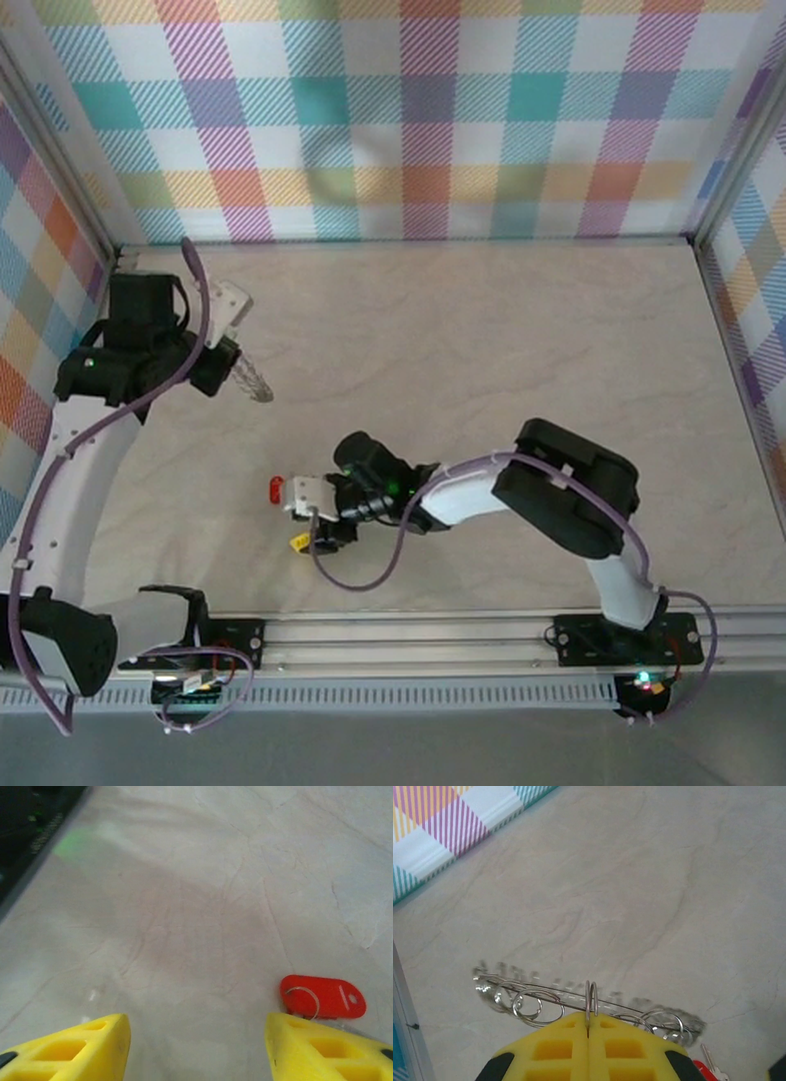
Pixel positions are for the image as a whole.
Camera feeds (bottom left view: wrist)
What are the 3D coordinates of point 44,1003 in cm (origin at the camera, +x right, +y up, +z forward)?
(-7.6, -3.5, 12.0)

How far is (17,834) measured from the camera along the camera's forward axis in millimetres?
167

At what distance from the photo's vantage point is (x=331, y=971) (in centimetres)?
14.4

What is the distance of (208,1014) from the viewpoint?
0.124 m

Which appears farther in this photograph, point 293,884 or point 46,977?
point 293,884

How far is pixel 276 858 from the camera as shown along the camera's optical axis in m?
0.197

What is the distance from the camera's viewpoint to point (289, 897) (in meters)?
0.174

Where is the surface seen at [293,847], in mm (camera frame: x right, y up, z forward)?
(82, 73, 207)

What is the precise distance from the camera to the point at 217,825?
216mm

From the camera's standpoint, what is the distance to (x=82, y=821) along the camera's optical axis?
0.669 ft

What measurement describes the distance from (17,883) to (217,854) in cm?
14.4

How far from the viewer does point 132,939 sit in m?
0.145

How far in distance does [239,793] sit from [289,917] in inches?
6.22

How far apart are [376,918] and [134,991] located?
0.168 m

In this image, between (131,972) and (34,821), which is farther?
(34,821)

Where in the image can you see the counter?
(215, 896)

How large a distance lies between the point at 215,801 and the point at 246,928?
151 millimetres

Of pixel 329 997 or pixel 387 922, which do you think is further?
pixel 387 922

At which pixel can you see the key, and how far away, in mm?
[324,997], 127 mm
